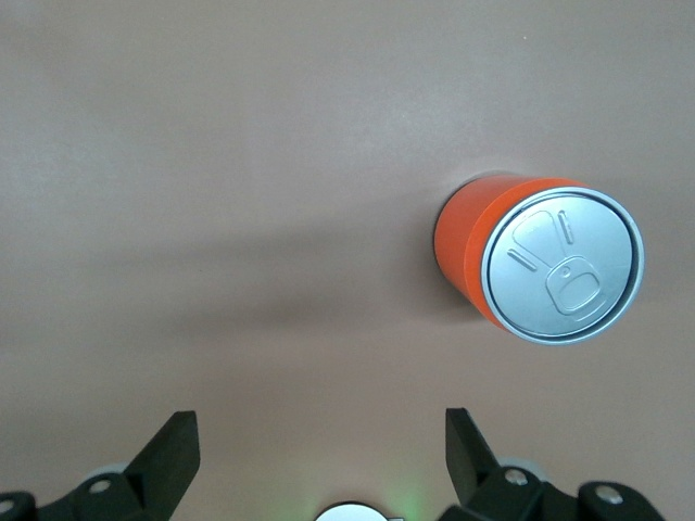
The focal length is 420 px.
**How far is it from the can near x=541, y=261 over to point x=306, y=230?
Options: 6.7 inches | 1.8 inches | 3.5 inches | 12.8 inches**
12.8 inches

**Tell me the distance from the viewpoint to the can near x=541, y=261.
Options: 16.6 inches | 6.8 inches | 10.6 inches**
16.6 inches

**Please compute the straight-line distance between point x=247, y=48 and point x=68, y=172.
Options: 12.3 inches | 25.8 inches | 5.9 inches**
12.3 inches

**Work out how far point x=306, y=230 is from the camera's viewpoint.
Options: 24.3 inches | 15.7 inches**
24.3 inches

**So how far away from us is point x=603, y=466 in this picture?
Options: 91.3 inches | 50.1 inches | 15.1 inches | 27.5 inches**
27.5 inches

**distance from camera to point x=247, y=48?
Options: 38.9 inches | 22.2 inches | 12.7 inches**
22.2 inches

